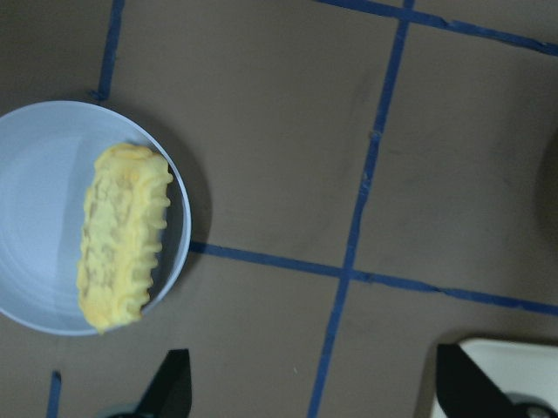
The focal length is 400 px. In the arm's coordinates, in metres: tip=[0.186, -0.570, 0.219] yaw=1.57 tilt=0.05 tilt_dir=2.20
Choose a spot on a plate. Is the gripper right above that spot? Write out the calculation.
Plate: pixel (53, 141)
Spot straight below the gripper: (285, 256)
Offset right in the image ~ -0.201 m
Offset up in the image ~ 0.110 m
Image right, in the arm's axes = (cos(yaw), sin(yaw)) = (cos(1.57), sin(1.57)) = (0.001, 1.000)
Image up, in the arm's axes = (-sin(yaw), cos(yaw)) = (-1.000, 0.001)
Move = offset right * image right + offset up * image up = -0.201 * (0.001, 1.000) + 0.110 * (-1.000, 0.001) = (-0.110, -0.201) m
Goal = tip + move = (0.186, -0.570) + (-0.110, -0.201) = (0.076, -0.771) m
Length of the move = sqrt((-0.110)**2 + (-0.201)**2) = 0.229 m
Lined up (within 0.02 m)? 0.229 >= 0.02, so no
